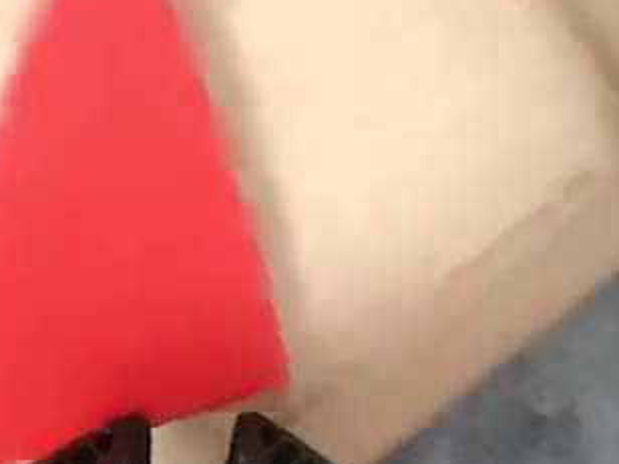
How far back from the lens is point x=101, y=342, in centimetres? 12.3 centimetres
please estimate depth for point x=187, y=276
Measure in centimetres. 12.2 centimetres
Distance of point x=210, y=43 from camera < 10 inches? yep
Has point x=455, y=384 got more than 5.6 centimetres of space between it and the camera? yep
